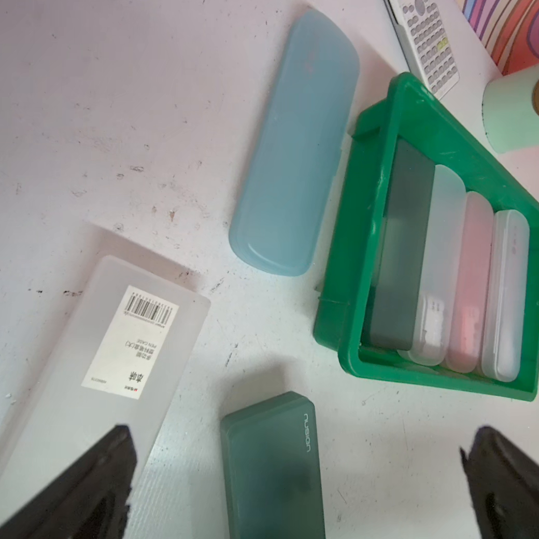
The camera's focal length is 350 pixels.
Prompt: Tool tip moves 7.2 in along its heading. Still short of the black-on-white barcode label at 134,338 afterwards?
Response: No

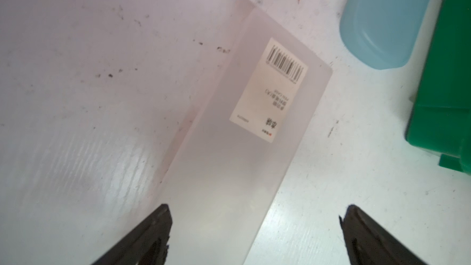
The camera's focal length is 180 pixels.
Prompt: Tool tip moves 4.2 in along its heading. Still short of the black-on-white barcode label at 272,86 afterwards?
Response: No

